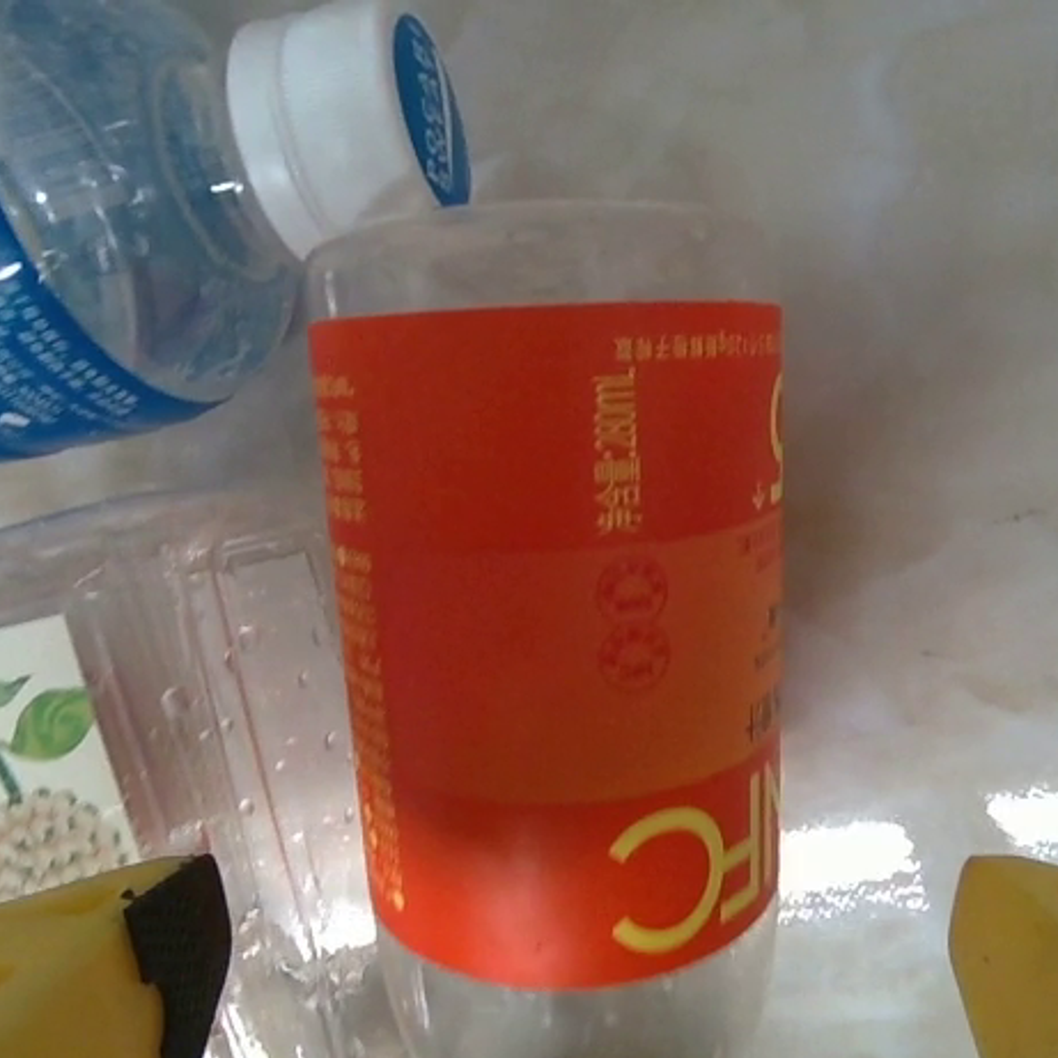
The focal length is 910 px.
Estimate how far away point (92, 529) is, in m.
0.176
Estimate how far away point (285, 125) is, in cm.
10.7
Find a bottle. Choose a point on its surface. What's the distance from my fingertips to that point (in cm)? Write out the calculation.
Where the fingertips would meet: pixel (589, 901), depth ~ 9.3 cm
Bottle: pixel (561, 568), depth ~ 9.0 cm
Forward = object depth - fingertip depth = 9.0 - 9.3 = -0.3 cm
Right of the fingertips ~ -0.3 cm
Down from the fingertips ~ -3.5 cm
Straight-line distance = sqrt(forward**2 + right**2 + down**2) = sqrt((-0.3)**2 + (-0.3)**2 + (-3.5)**2) = 3.5 cm
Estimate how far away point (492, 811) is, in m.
0.097
